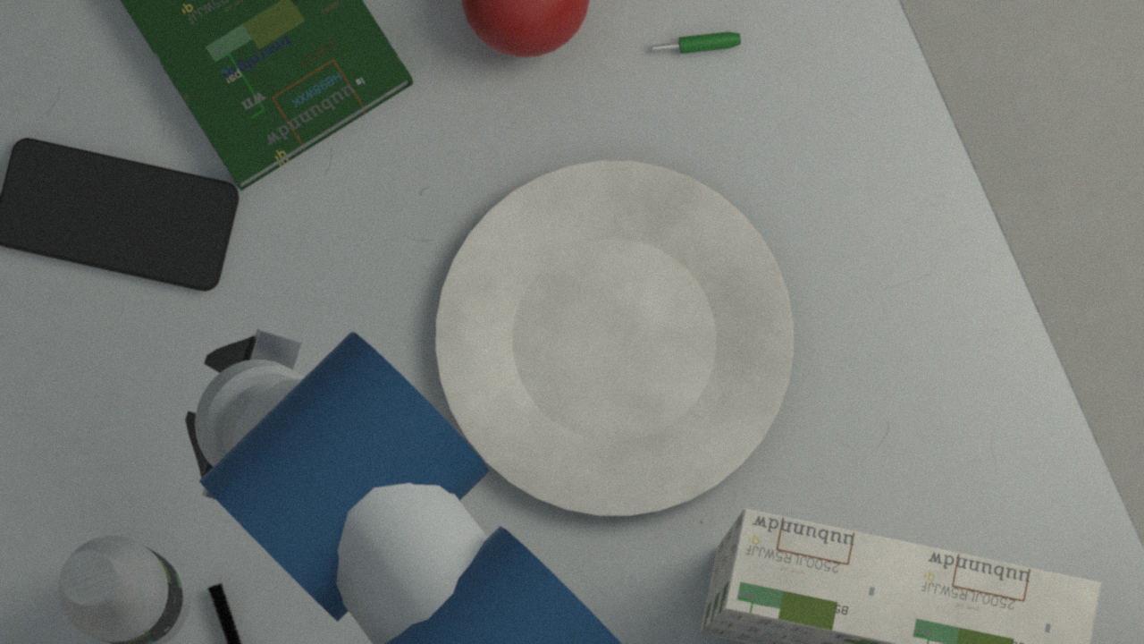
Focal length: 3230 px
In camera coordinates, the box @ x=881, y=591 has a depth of 1.70 m.
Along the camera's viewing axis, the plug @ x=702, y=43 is 2.03 m out.
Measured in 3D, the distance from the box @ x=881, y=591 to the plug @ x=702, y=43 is 0.46 m.
